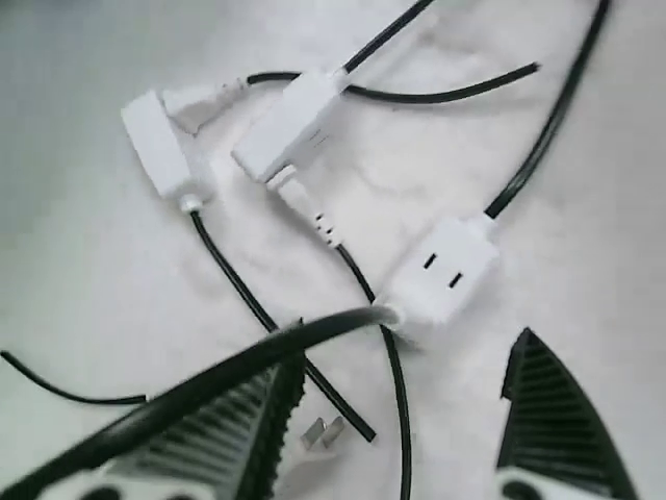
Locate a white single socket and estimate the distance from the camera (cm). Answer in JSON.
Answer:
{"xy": [445, 273], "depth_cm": 17.8}

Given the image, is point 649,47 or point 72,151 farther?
point 72,151

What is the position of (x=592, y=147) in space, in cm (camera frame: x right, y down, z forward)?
(9.8, -3.6, 17.2)

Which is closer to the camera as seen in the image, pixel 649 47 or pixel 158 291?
pixel 649 47

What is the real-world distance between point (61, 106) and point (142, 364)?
5.28 inches

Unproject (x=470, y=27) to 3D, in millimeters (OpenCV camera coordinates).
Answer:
(56, -83, 180)

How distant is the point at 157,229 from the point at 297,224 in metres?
0.072

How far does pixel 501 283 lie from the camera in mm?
185

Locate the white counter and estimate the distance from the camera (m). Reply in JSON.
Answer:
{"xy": [84, 271], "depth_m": 0.247}

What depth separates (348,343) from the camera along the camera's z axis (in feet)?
0.676

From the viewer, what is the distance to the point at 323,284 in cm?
20.8

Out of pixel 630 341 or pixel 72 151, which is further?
pixel 72 151

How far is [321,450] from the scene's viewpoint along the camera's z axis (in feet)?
0.705

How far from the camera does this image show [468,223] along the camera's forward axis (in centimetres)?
18.2

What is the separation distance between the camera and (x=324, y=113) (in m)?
0.186

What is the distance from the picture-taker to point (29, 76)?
0.238m

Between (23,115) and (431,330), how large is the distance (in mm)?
227

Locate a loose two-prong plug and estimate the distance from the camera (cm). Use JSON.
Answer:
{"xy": [321, 434], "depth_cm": 21.4}

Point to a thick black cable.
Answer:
[209, 384]

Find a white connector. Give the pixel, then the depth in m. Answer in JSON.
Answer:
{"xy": [285, 126], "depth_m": 0.184}

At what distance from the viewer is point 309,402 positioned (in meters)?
0.214

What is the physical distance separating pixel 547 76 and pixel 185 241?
0.168 m
